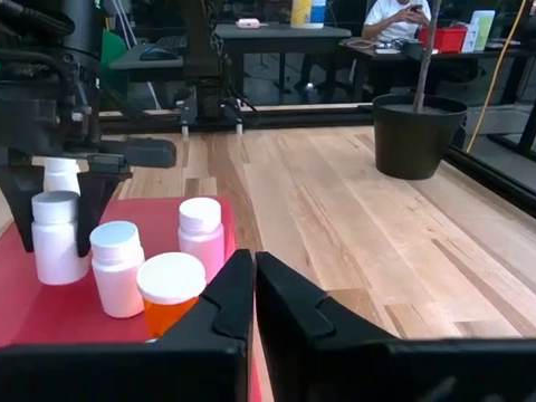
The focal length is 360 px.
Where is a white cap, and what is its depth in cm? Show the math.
Pixel: (170, 274)
Endpoints: (137, 285), (204, 272)
Size in pixels = sqrt((204 - 137)^2 + (285 - 272)^2) = 68 px
Real size: about 4.4 cm
Depth = focal length * real size / size in pixels = 360 * 4.4 / 68 = 23.3 cm
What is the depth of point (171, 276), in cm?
23.9
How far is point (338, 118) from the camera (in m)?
0.766
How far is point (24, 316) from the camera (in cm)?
29.8
